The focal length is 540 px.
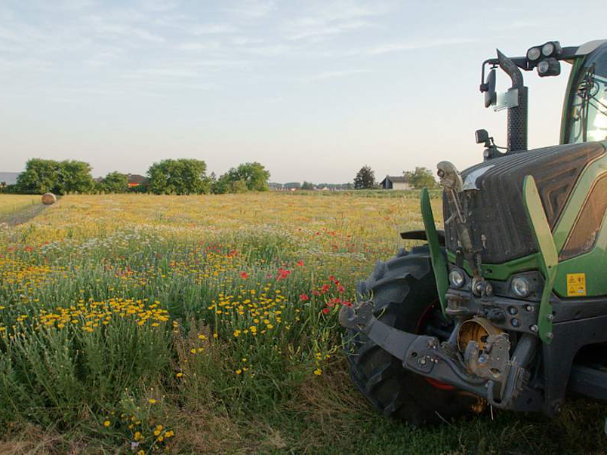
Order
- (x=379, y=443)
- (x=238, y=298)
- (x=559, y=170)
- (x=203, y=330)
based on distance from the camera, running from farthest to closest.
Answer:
(x=238, y=298), (x=203, y=330), (x=379, y=443), (x=559, y=170)

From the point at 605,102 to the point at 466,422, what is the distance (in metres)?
2.49

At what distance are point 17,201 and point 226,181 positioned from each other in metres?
43.4

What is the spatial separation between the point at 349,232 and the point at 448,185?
24.8 ft

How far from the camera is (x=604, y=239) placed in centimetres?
274

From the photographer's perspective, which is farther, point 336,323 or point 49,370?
point 336,323

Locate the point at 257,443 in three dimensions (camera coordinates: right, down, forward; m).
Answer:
(-0.31, 1.44, 3.63)

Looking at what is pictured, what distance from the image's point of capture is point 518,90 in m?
3.72

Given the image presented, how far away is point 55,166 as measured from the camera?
7082cm

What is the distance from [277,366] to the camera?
4275 millimetres

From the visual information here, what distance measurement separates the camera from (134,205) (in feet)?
70.7

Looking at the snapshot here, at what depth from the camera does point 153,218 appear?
14035 millimetres

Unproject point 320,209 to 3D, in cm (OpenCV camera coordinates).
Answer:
(59, -64, 1914)

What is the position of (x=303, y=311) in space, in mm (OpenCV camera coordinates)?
(2, 738, 4790)

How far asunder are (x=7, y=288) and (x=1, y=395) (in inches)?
71.9

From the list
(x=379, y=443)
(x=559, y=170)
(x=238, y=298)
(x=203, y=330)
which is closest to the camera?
(x=559, y=170)

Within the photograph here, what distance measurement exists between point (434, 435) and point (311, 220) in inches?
383

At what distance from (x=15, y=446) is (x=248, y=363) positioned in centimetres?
163

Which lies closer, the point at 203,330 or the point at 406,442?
the point at 406,442

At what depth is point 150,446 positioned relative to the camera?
3.46 m

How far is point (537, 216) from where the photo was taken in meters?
2.68

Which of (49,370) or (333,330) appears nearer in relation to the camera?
(49,370)

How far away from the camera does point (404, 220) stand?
13556 mm
